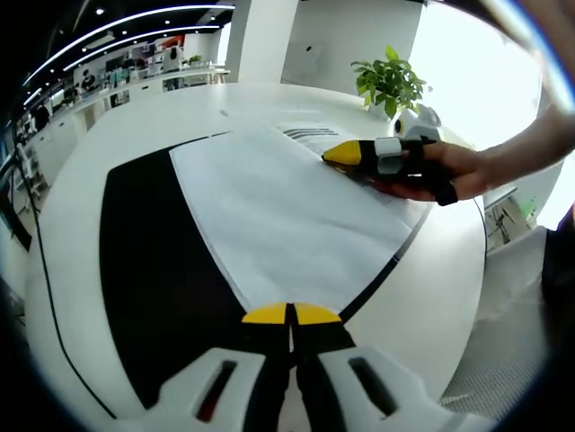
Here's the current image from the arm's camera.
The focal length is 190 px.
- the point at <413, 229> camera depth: 0.195m.
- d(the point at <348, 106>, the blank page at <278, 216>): 0.786m.
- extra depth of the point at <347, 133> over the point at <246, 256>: 0.247m.
